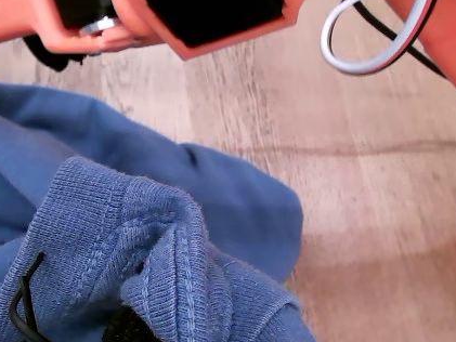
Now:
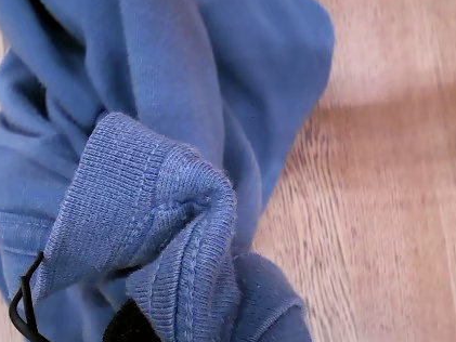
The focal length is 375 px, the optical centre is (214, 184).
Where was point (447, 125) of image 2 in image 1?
[416, 296]
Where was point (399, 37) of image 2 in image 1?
[362, 214]
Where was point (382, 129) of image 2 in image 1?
[356, 300]
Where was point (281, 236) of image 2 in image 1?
out of view
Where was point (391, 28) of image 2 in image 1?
[354, 207]
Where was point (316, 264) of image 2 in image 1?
out of view
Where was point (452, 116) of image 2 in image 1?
[419, 288]
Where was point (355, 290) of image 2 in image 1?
out of view
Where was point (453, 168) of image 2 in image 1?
[427, 341]
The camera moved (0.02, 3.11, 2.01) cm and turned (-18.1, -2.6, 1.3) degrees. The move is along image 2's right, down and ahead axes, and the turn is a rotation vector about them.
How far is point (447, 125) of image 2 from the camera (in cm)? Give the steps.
Match in image 1: (416, 296)
Lens distortion: small
With the camera's turn undone = (416, 296) rotated by (18.1, 2.6, -1.3) degrees = (431, 171)
Shift in y = 171 - 125 = 46 px
Pixels from centre = 171 - 184 = -13 px
Depth = (focal length * move down - pixels from centre * move ahead) / shift = (375 * 3.11 - (-13) * 2.01) / 46 = (1166.25 - (-26.13)) / 46 = 1192.38 / 46 = 25.9 cm
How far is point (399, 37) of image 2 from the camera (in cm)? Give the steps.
Match in image 1: (362, 214)
Lens distortion: small
With the camera's turn undone = (362, 214) rotated by (18.1, 2.6, -1.3) degrees = (386, 89)
Shift in y = 89 - 37 = 52 px
Pixels from centre = 89 - 184 = -95 px
Depth = (focal length * move down - pixels from centre * move ahead) / shift = (375 * 3.11 - (-95) * 2.01) / 52 = (1166.25 - (-190.95)) / 52 = 1357.2 / 52 = 26.1 cm
